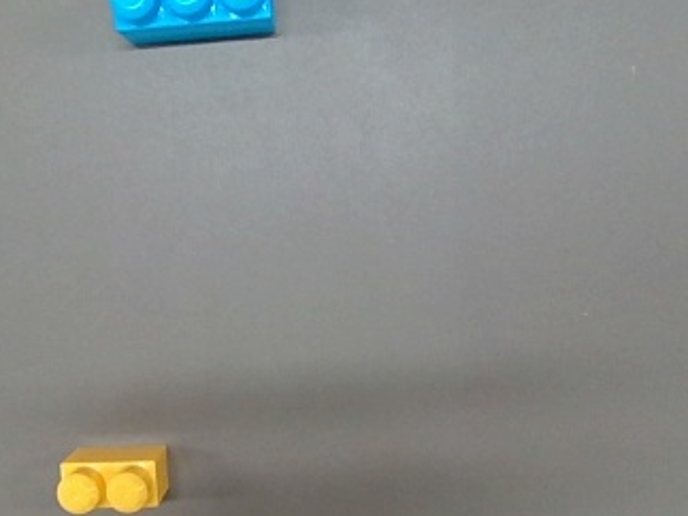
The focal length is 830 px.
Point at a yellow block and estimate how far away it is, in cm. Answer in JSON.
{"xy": [124, 480], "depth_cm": 51.8}
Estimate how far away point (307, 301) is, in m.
0.551
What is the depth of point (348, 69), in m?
0.530
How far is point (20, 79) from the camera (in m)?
0.534
